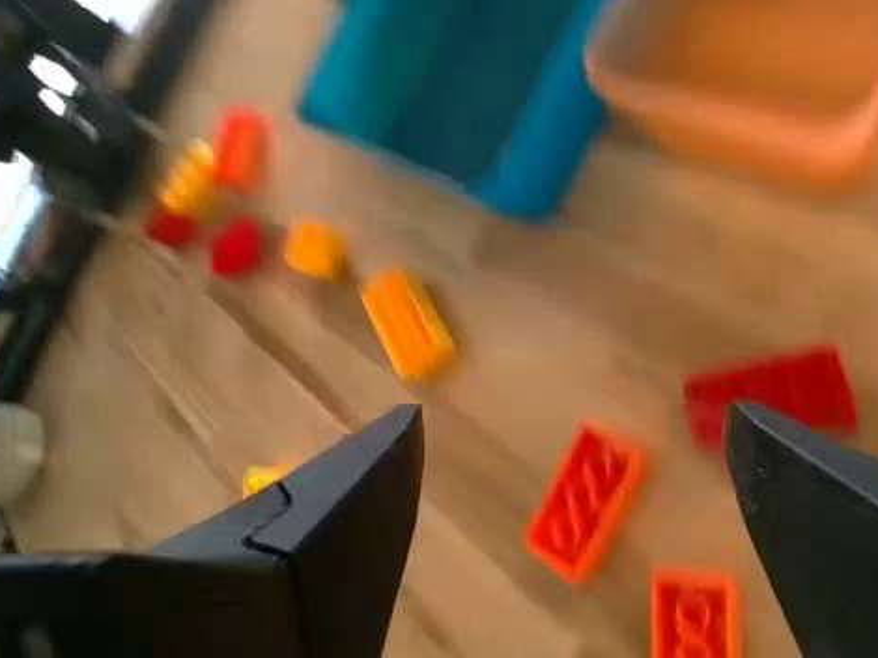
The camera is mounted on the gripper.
Suppose the camera faces due south. Is the small orange block at (600,473) on the east or west side of the red block at (796,384)?
1: west
2: east
2
If the small orange block at (600,473) were moved halfway toward the red block at (796,384), would it then be right of the red block at (796,384) in the camera's view?
1: yes
2: no
2
